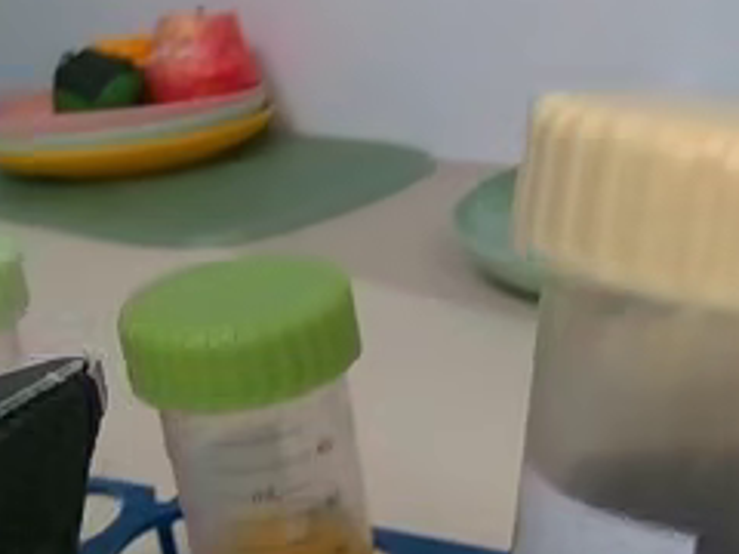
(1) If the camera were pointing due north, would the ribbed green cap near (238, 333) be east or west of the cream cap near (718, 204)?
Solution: west
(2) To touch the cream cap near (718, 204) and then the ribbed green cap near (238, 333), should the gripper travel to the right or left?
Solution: left
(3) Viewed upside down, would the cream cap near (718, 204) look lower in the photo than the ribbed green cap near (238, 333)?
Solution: yes
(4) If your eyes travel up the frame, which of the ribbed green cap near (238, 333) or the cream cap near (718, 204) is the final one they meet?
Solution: the cream cap
